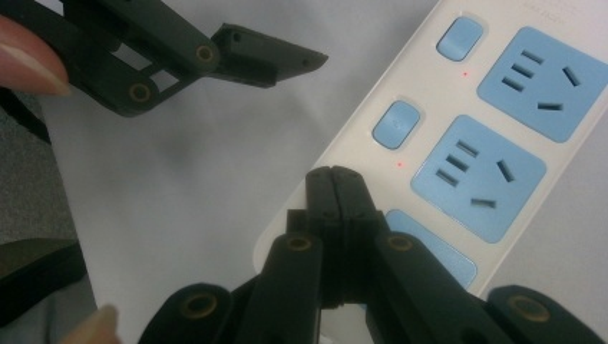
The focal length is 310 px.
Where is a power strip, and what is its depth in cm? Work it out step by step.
Position in the image: (463, 134)
Edge pixels: (405, 47), (564, 167)
Span in pixels = √((564 - 405)² + (167 - 47)²) = 199 px
True span ≈ 6.9 cm
Depth = focal length × true span / span in pixels = 310 × 6.9 / 199 = 10.7 cm
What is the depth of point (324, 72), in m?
0.152
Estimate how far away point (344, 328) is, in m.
0.085
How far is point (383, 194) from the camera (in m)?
0.109
